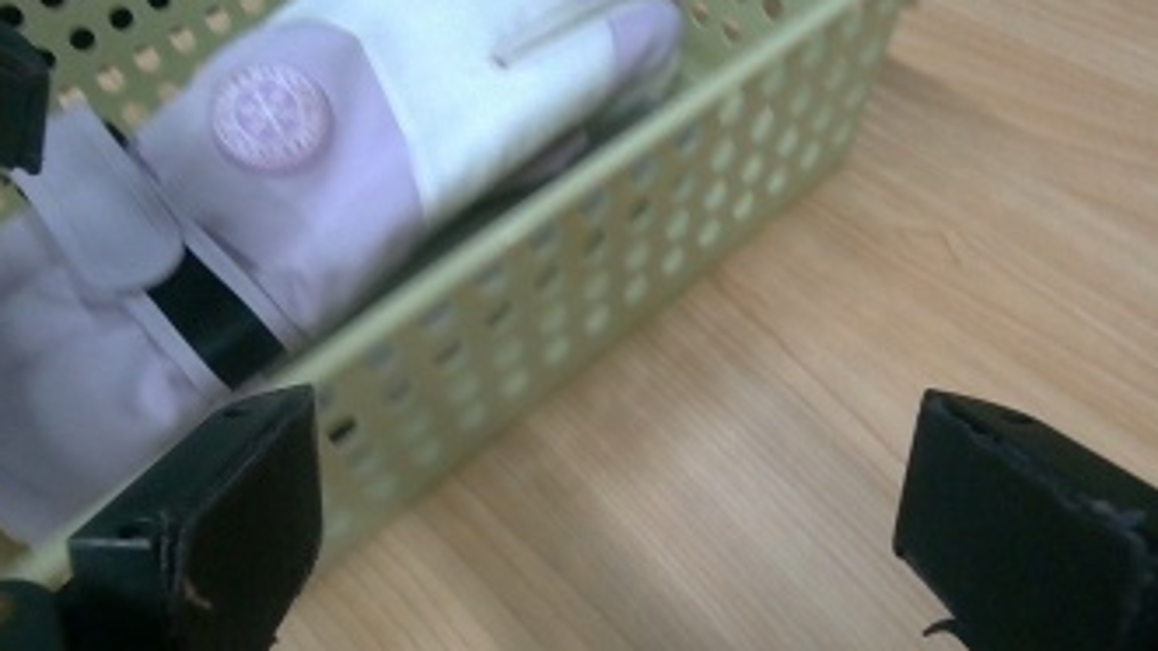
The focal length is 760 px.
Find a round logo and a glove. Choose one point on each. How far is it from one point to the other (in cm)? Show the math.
Round logo: pixel (271, 110), depth ≈ 19.7 cm
Glove: pixel (197, 246), depth ≈ 18.4 cm
Offset in the image plane ≈ 4.0 cm
Depth offset = 19.7 − 18.4 = 1.3 cm
Straight-line distance = √(offset in the image plane² + depth offset²) = √(4.0² + 1.3²) = 4.2 cm
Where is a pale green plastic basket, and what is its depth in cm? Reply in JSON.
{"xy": [449, 355], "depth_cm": 17.2}
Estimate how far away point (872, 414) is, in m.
0.214
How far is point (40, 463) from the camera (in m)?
0.166
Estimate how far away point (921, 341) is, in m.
0.224
